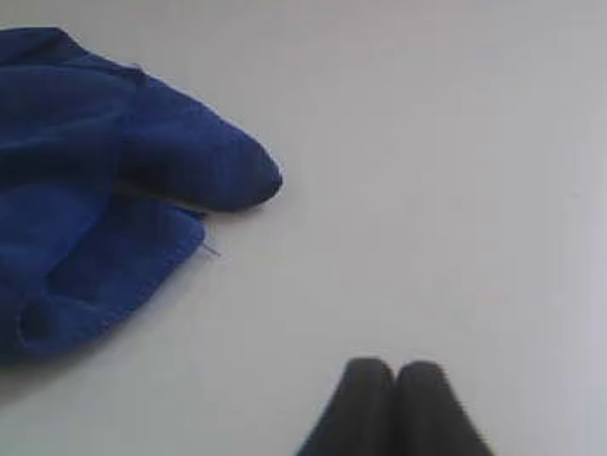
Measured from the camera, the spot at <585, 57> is 53.7 cm away.
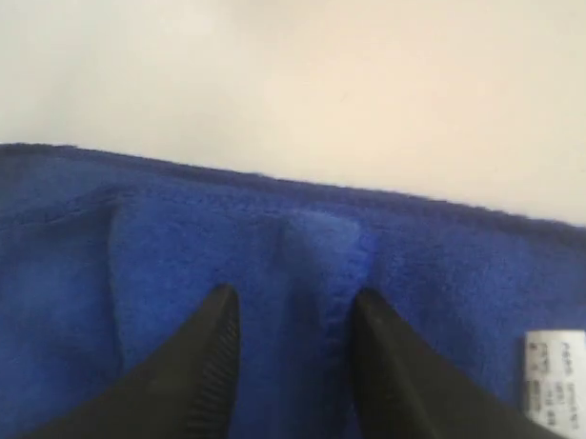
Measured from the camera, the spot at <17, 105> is 24.0 cm away.
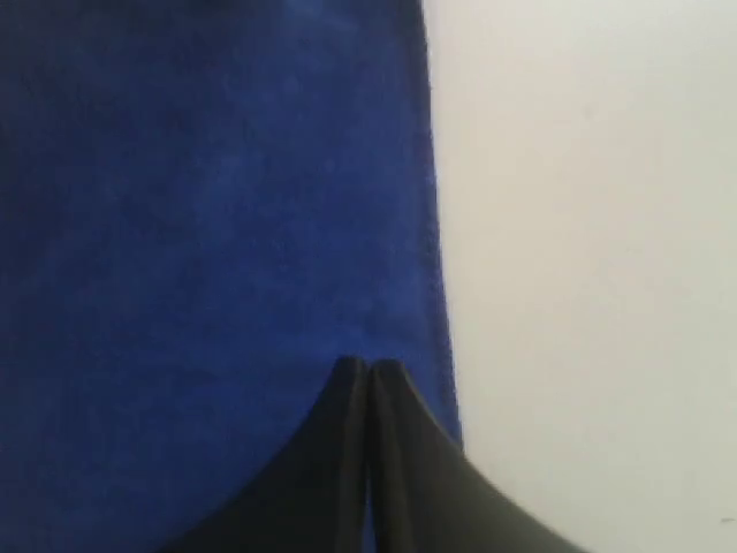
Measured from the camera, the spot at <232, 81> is 17.4 cm away.
